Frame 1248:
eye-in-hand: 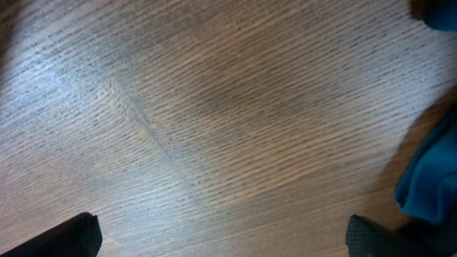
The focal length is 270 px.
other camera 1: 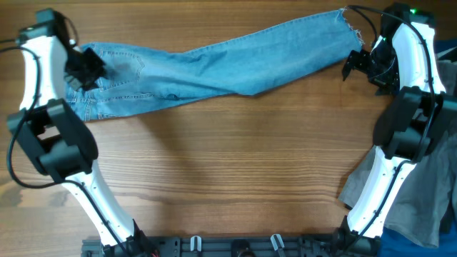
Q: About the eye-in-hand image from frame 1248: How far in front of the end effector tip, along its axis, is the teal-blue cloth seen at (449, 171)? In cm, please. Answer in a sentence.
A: Counting only the direction the gripper points, the teal-blue cloth seen at (449, 171) is ahead of the jaw tips by 4.4 cm.
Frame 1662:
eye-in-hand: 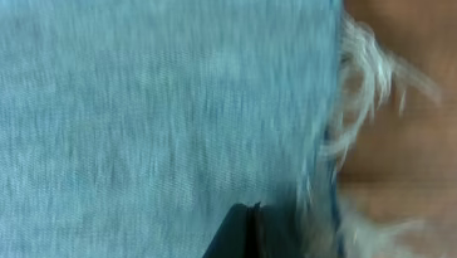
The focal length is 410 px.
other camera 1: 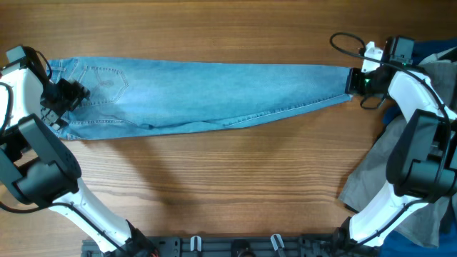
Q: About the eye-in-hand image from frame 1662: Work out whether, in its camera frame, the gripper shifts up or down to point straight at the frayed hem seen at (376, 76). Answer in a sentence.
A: In the gripper's camera frame, the direction toward the frayed hem seen at (376, 76) is up.
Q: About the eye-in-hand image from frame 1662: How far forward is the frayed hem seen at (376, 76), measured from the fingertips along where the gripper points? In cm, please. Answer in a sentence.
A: Ignoring sideways offset, the frayed hem seen at (376, 76) is ahead of the fingertips along the tool axis by 3.8 cm.
